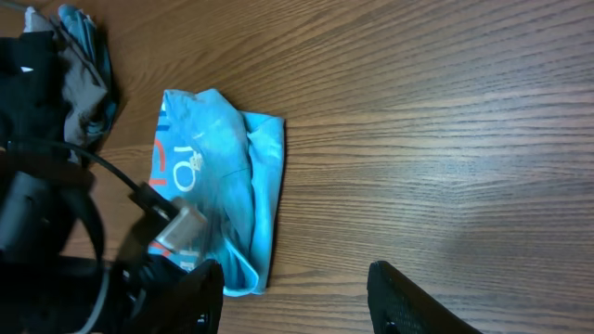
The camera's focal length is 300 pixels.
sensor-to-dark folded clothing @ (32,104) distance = 45.7 cm
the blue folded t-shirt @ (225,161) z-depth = 35.2 cm
